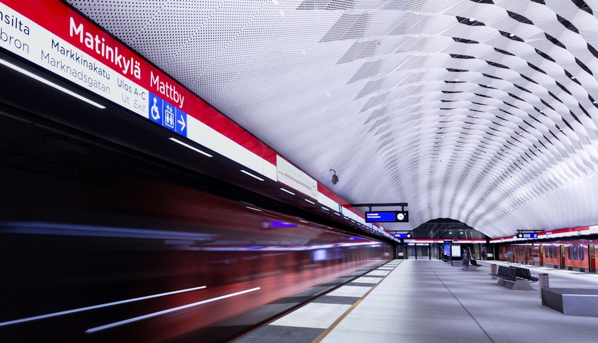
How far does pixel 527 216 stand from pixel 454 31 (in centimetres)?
4693

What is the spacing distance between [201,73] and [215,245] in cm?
333

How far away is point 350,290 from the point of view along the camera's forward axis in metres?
18.8

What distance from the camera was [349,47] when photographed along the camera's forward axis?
1017 centimetres

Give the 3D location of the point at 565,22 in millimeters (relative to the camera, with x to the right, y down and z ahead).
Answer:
(10108, -5650, 15867)

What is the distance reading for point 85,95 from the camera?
4.30 m

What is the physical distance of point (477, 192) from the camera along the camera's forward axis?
202ft

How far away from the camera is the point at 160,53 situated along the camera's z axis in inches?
248

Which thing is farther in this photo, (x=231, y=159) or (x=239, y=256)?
(x=239, y=256)

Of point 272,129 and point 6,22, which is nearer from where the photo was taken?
point 6,22

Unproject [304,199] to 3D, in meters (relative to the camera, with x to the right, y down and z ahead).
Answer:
(0.19, 0.97, 14.54)

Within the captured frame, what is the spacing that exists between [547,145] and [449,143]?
22.8ft

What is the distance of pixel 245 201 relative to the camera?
10523 mm

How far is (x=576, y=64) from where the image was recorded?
1858 centimetres

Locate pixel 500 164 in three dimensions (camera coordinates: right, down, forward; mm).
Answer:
(20959, -704, 43562)

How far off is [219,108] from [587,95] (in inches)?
824

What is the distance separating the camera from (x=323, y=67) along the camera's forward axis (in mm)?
10031

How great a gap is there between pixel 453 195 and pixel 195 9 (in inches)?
2589

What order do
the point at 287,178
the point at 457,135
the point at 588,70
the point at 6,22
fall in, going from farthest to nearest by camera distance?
the point at 457,135 > the point at 588,70 > the point at 287,178 > the point at 6,22

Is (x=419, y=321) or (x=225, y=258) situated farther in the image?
(x=419, y=321)

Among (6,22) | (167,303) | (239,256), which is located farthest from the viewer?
(239,256)

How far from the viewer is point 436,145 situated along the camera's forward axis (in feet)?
110

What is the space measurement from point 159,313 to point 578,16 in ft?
54.0
